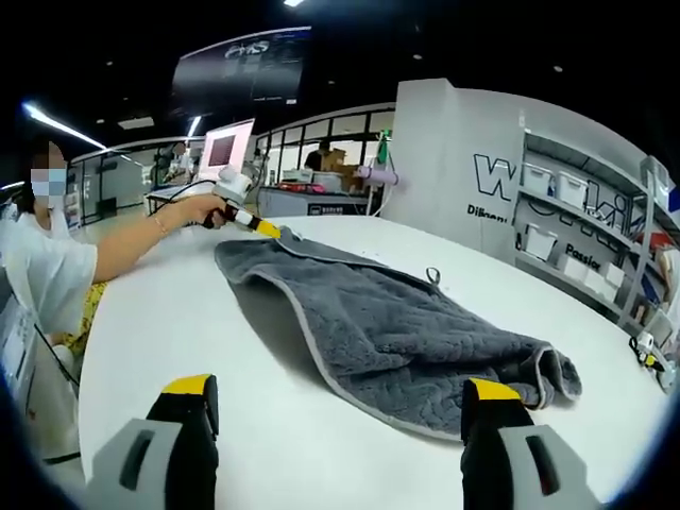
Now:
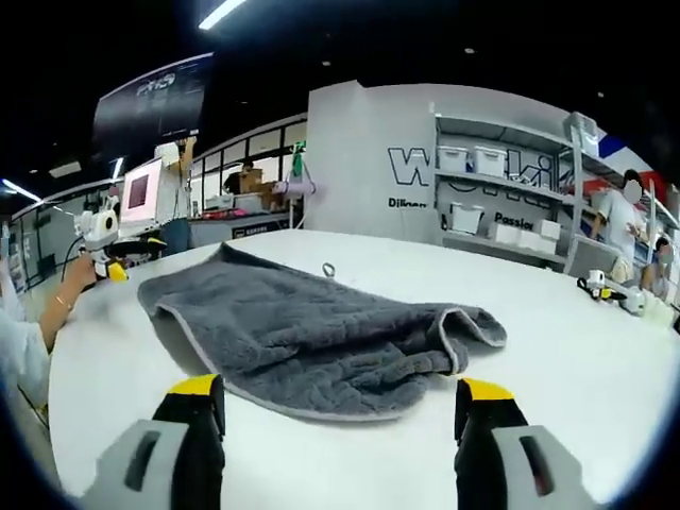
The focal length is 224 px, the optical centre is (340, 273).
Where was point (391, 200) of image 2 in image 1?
[470, 207]
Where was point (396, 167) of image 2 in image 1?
[480, 174]
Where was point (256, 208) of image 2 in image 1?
[335, 188]
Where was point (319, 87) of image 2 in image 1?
[409, 79]
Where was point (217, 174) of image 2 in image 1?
[296, 148]
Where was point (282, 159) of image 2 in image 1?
[365, 145]
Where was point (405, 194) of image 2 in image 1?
[485, 204]
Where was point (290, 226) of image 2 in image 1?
[367, 212]
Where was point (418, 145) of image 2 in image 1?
[503, 156]
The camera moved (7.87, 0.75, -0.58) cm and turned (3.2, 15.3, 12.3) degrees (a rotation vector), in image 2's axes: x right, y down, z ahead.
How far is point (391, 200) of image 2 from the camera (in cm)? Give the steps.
In image 1: (470, 207)
Lens distortion: too large to triangulate
Estimated depth ≈ 250.9 cm
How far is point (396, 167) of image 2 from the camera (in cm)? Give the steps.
In image 1: (480, 174)
Lens distortion: too large to triangulate
Estimated depth ≈ 236.6 cm
